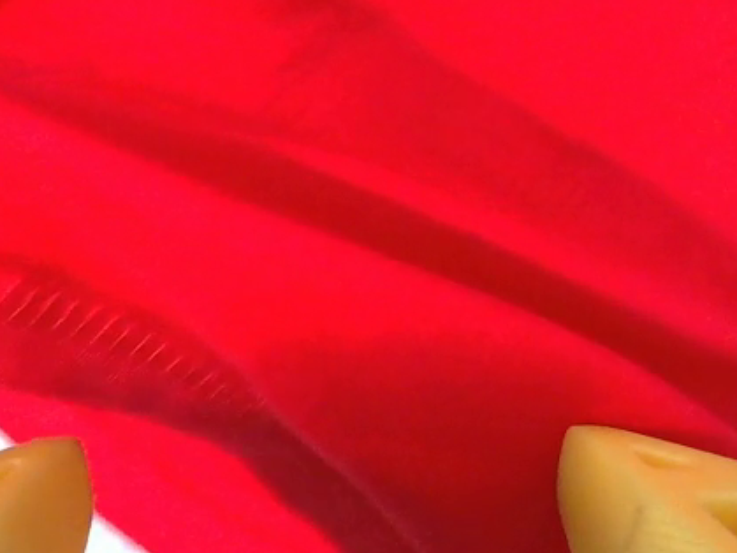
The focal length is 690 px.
Prompt: From the wrist camera view, how far is the red cloth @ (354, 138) from the fingertips?
Response: approx 9.7 centimeters

